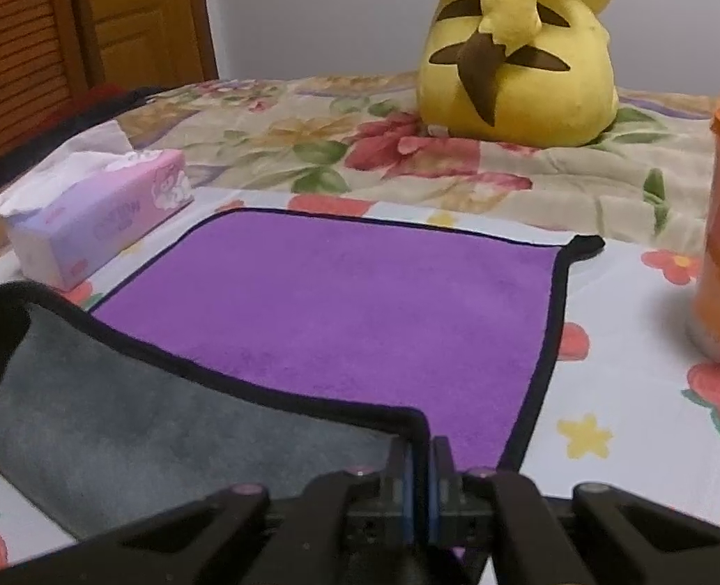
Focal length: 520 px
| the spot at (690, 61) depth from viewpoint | 1136 millimeters |
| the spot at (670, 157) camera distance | 479 millimeters |
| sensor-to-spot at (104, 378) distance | 202 millimeters |
